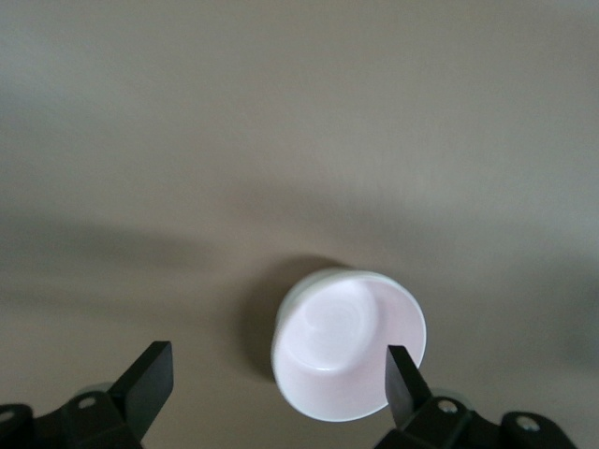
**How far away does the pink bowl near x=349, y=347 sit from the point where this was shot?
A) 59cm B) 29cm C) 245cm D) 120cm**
B) 29cm

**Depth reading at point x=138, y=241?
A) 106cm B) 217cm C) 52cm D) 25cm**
D) 25cm

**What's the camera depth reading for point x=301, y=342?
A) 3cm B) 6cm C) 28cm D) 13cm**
C) 28cm

